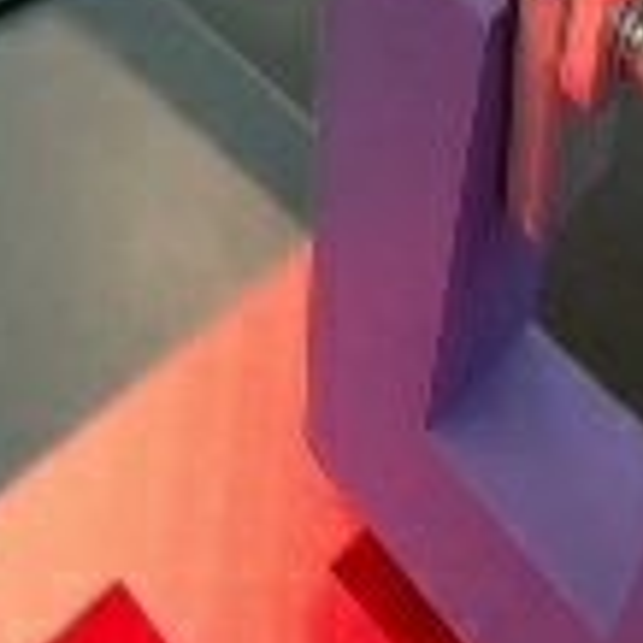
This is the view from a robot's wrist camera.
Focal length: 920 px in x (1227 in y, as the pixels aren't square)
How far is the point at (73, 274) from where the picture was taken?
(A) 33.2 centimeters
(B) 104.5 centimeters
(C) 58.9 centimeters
A
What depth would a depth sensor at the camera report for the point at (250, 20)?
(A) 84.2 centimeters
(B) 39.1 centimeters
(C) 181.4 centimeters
B
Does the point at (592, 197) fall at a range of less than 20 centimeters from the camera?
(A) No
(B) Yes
A
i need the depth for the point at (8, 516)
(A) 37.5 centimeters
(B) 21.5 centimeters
B
